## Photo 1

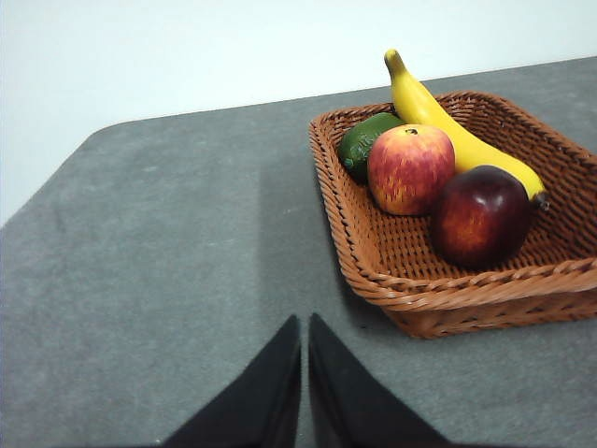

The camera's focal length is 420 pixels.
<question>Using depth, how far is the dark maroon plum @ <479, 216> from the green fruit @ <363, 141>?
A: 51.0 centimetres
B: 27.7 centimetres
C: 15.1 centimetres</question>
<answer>C</answer>
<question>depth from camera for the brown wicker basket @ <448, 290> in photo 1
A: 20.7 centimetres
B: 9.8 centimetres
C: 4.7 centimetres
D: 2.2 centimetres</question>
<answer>A</answer>
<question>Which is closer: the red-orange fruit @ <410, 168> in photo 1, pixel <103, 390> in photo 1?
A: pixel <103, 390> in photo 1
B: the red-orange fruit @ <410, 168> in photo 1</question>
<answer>A</answer>
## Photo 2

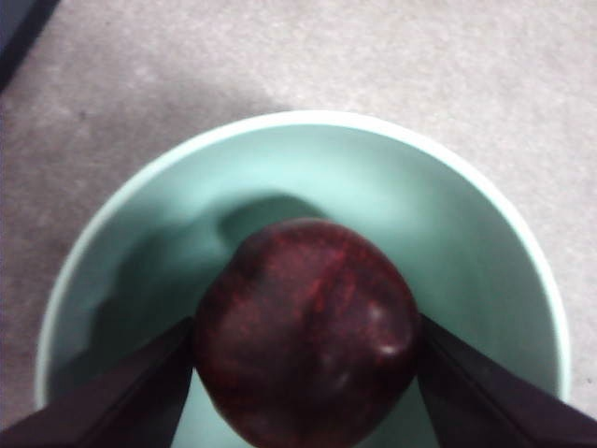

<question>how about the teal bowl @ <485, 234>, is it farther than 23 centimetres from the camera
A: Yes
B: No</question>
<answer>B</answer>
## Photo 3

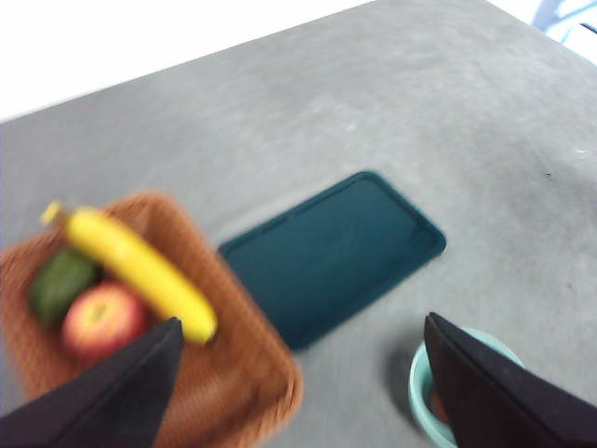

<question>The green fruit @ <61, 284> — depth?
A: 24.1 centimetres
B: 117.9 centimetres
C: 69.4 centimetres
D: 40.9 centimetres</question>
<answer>D</answer>
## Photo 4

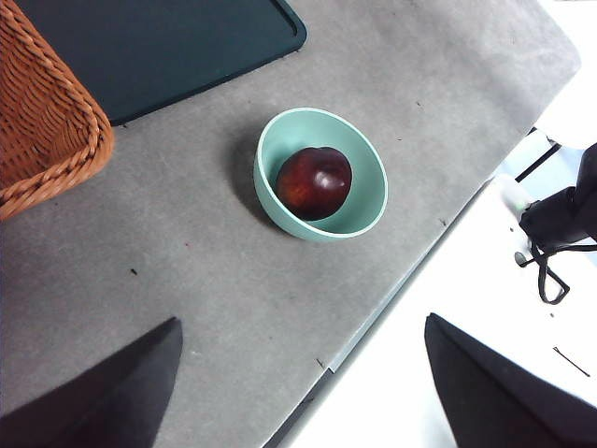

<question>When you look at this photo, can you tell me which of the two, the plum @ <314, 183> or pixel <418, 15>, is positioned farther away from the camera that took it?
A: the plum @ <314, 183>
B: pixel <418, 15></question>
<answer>B</answer>
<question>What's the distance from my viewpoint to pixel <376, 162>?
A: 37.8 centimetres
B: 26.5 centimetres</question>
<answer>A</answer>
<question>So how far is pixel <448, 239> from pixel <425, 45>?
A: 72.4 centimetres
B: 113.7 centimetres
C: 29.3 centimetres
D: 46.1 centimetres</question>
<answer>C</answer>
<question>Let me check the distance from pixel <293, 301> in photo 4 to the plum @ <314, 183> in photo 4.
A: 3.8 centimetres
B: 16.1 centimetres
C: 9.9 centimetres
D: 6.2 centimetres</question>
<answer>C</answer>
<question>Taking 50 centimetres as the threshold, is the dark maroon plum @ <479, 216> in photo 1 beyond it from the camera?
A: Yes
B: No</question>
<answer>B</answer>
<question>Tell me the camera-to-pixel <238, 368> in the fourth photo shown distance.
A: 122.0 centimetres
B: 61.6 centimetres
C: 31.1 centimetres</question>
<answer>C</answer>
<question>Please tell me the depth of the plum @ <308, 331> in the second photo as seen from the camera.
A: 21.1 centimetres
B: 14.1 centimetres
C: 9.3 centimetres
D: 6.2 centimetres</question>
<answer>C</answer>
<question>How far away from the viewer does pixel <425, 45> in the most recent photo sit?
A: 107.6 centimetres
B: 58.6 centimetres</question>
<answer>B</answer>
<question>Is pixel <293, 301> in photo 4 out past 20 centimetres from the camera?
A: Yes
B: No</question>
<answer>A</answer>
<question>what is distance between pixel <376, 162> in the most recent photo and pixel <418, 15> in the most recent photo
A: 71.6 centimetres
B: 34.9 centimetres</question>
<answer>B</answer>
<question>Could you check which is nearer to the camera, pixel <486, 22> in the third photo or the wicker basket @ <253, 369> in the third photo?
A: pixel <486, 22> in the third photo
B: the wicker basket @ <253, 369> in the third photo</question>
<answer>B</answer>
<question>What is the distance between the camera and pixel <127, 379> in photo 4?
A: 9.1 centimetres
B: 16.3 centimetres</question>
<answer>A</answer>
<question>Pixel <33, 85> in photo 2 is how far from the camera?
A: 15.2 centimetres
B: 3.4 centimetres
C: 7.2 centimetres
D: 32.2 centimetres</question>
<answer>A</answer>
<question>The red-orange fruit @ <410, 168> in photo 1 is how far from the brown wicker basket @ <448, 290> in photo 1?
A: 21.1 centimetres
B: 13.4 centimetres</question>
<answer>B</answer>
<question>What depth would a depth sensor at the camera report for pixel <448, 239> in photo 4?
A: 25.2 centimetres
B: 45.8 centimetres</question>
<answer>B</answer>
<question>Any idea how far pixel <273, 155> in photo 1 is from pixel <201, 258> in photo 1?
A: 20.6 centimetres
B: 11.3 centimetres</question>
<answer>A</answer>
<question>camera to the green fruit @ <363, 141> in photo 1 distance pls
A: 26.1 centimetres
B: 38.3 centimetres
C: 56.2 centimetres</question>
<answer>B</answer>
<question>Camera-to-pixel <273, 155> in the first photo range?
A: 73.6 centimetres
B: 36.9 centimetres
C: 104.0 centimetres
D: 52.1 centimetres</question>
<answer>D</answer>
